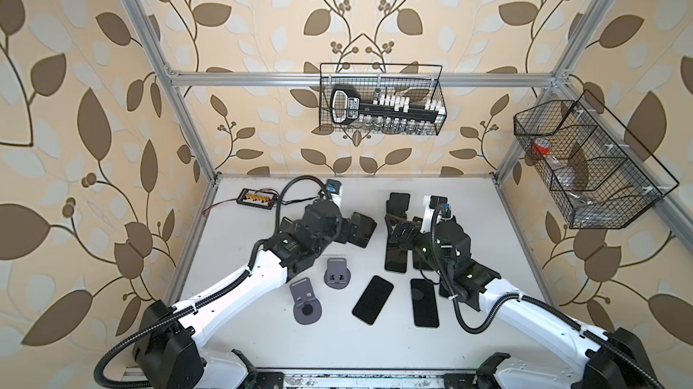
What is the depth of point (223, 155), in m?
1.202
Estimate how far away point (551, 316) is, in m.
0.482
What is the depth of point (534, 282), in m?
0.942
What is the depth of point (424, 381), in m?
0.766
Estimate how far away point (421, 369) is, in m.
0.788
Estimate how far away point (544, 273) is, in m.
1.006
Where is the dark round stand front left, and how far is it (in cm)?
(307, 309), 87.7 cm
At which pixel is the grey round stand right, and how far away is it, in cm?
(337, 276), 90.0 cm
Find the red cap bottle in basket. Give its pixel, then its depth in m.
(543, 146), 0.896 m
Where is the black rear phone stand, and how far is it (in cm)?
(397, 205), 104.3 cm
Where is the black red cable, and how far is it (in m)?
(232, 199), 1.144 m
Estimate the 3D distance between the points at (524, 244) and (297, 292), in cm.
82.3
